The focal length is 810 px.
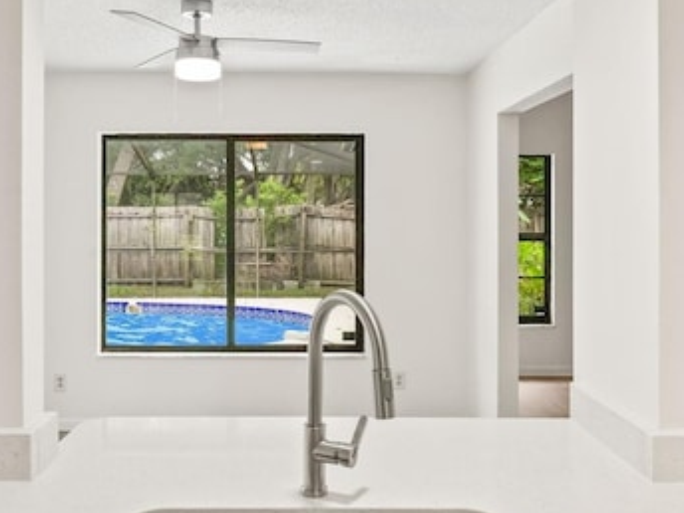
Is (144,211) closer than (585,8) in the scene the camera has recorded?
No

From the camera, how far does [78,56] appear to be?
495cm

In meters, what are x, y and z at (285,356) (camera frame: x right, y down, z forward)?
(-0.39, 0.68, 5.49)

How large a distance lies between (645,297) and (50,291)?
450 cm

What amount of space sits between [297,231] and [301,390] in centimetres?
116

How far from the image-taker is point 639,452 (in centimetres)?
158

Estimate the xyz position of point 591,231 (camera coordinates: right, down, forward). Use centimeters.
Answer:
(58, -6, 194)

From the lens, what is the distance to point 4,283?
1527mm

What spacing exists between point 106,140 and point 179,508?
15.2ft

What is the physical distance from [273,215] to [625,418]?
4.41m

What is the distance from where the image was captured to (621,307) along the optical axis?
69.0 inches

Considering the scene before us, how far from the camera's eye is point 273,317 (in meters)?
5.81

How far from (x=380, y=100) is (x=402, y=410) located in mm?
2112

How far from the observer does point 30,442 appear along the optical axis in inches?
58.9

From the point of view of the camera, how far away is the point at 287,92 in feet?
18.2

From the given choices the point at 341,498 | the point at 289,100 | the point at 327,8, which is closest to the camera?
the point at 341,498

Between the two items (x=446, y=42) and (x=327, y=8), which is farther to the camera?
(x=446, y=42)

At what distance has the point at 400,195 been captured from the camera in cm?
557

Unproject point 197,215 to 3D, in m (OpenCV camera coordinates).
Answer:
(-1.04, -0.29, 5.84)

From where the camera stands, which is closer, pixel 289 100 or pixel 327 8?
pixel 327 8

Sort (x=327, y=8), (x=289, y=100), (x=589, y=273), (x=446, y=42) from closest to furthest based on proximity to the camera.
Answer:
1. (x=589, y=273)
2. (x=327, y=8)
3. (x=446, y=42)
4. (x=289, y=100)

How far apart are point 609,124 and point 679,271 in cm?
41

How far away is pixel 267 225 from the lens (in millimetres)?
5897
